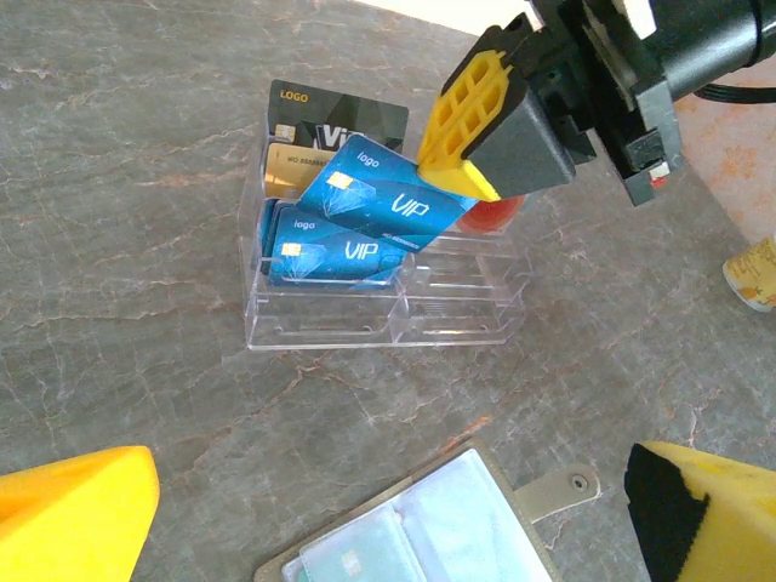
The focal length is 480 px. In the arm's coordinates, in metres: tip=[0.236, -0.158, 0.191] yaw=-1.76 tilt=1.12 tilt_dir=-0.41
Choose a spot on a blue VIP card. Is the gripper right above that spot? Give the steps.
Blue VIP card: pixel (367, 190)
Where the gripper would land: (235, 562)
Offset right in the picture ≈ 0.019 m
Offset up in the picture ≈ 0.153 m
Picture right, in the arm's axes = (cos(yaw), sin(yaw)) = (cos(-1.76), sin(-1.76)) = (-0.188, -0.982)
Picture up, in the arm's axes = (-sin(yaw), cos(yaw)) = (0.982, -0.188)
Move = offset right · picture right + offset up · picture up = 0.019 · (-0.188, -0.982) + 0.153 · (0.982, -0.188) = (0.147, -0.047) m
Target = tip + move = (0.236, -0.158) + (0.147, -0.047) = (0.383, -0.205) m
Length of the move = √(0.147² + (-0.047)²) = 0.154 m
Lined up (within 0.02 m)? 0.154 ≥ 0.02, so no
